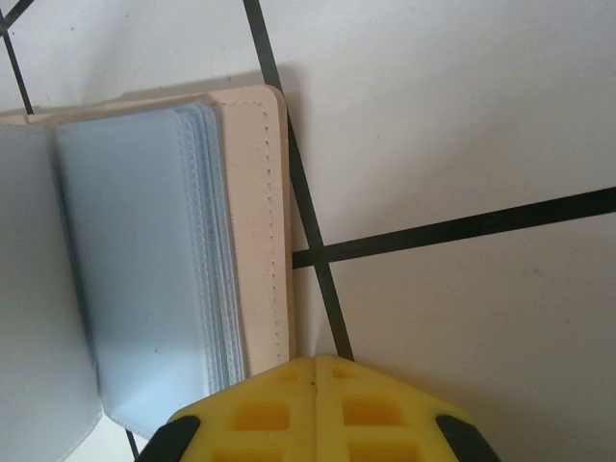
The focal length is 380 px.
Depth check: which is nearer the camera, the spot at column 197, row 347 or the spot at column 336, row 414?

The spot at column 336, row 414

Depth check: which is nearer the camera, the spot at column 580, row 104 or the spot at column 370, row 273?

The spot at column 580, row 104

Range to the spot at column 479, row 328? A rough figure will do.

7 centimeters

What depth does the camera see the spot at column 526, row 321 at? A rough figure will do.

7 centimeters

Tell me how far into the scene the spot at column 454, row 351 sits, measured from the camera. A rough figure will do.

8 centimeters

